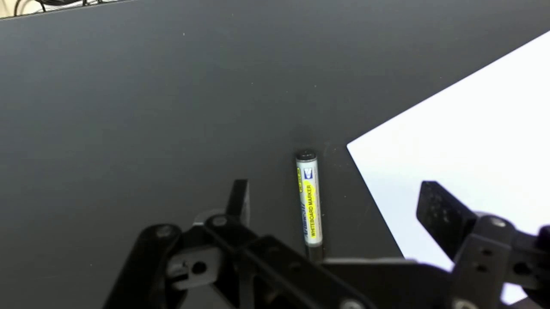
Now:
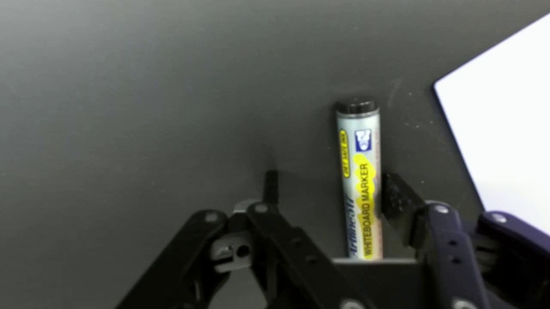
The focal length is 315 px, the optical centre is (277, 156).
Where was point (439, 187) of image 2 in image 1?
[354, 199]
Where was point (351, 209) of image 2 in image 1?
[304, 210]
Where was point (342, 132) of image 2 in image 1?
[298, 168]
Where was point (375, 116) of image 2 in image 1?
[314, 161]
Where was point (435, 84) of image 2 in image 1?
[347, 144]
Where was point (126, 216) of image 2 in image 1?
[178, 212]
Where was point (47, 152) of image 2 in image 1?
[140, 175]
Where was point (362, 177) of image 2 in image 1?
[308, 192]
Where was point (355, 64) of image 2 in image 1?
[305, 134]
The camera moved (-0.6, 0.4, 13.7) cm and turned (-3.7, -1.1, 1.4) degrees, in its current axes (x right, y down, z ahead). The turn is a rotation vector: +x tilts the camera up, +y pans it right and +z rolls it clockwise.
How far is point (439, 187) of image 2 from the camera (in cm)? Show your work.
Match in image 1: (354, 199)
Lens distortion: small
Without the rotation = (354, 199) rotated by (3.7, 1.1, -1.4) degrees = (361, 177)
Parallax in x = 361 - 439 = -78 px
Pixels from centre = 361 - 277 = 84 px
Depth = (focal length × move right - pixels from centre × move ahead) / parallax = (315 × (-0.6) - 84 × 13.7) / (-78) = (-189 - 1150.8) / (-78) = -1339.8 / (-78) = 17.2 cm
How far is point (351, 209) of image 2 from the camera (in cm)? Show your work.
Match in image 1: (304, 210)
Lens distortion: small
Without the rotation = (304, 210) rotated by (3.7, 1.1, -1.4) degrees = (311, 189)
Parallax in x = 311 - 351 = -40 px
Pixels from centre = 311 - 277 = 34 px
Depth = (focal length × move right - pixels from centre × move ahead) / parallax = (315 × (-0.6) - 34 × 13.7) / (-40) = (-189 - 465.8) / (-40) = -654.8 / (-40) = 16.4 cm
